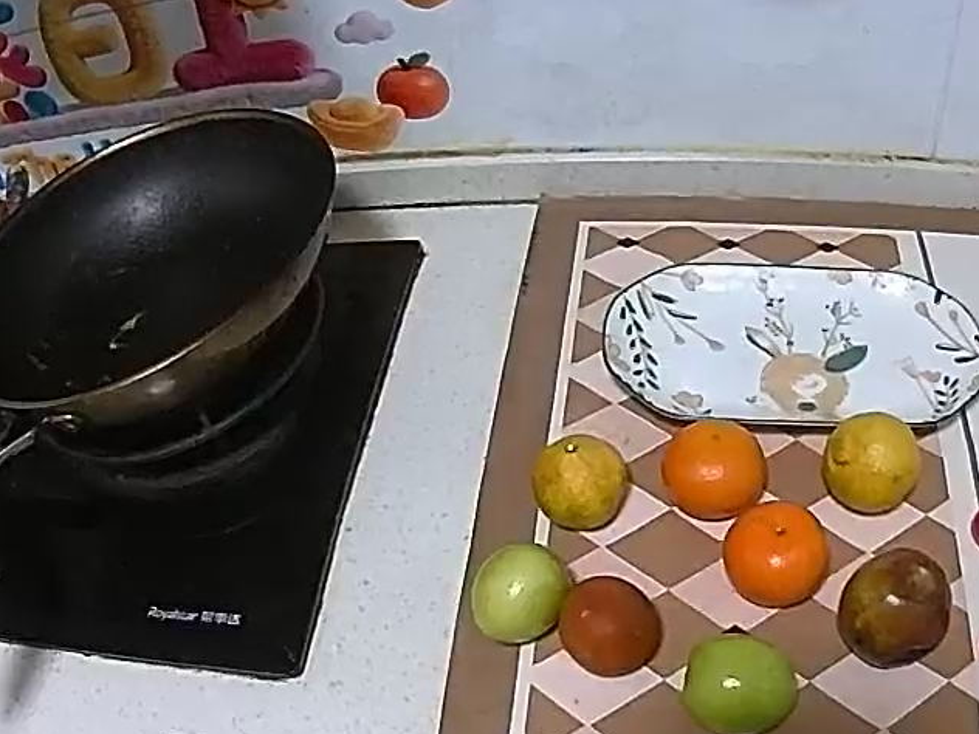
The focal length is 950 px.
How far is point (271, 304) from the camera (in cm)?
54.7
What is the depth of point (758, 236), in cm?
76.8
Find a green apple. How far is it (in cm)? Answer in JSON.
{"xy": [738, 683], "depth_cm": 48.1}
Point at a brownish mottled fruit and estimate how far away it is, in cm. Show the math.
Location: (893, 606)
Endpoints: (885, 550), (902, 665)
Size in the image = √((902 - 885)² + (665 - 550)²) = 116 px
Real size ≈ 6.5 cm
Distance from the camera = focal length · real size / size in the image = 950 · 6.5 / 116 = 53.2 cm
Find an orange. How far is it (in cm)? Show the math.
Location: (776, 552)
Endpoints: (752, 506), (801, 603)
Size in the image = √((801 - 752)² + (603 - 506)²) = 109 px
Real size ≈ 6.2 cm
Distance from the camera = focal length · real size / size in the image = 950 · 6.2 / 109 = 54.0 cm
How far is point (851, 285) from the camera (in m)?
0.70
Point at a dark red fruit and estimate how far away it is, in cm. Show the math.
Location: (611, 621)
Endpoints: (565, 606), (658, 652)
Size in the image = √((658 - 565)² + (652 - 606)²) = 104 px
Real size ≈ 5.9 cm
Distance from the camera = focal length · real size / size in the image = 950 · 5.9 / 104 = 53.9 cm
